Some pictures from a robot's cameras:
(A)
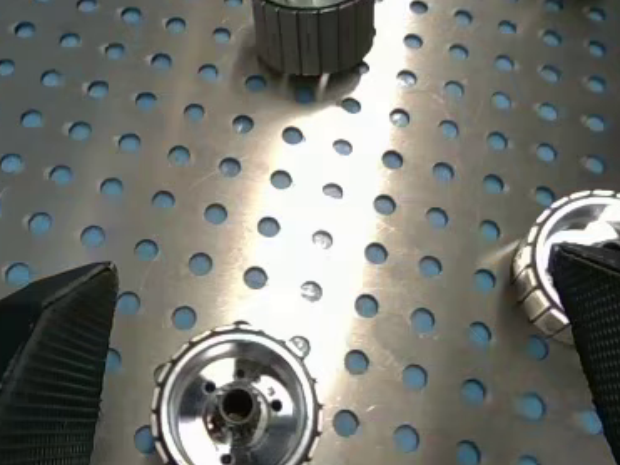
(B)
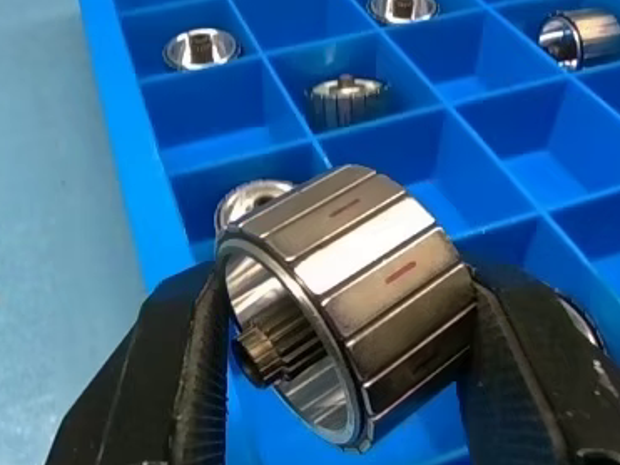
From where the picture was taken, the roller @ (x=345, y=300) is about 3.1 inches away.
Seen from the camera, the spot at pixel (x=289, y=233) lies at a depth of 3.3 inches.
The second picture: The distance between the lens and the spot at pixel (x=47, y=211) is 9.7 inches.
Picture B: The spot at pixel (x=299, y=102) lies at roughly 10.4 inches from the camera.
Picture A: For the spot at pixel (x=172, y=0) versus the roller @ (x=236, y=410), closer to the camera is the roller @ (x=236, y=410).
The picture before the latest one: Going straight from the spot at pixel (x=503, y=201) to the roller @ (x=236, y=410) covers 4.1 inches.
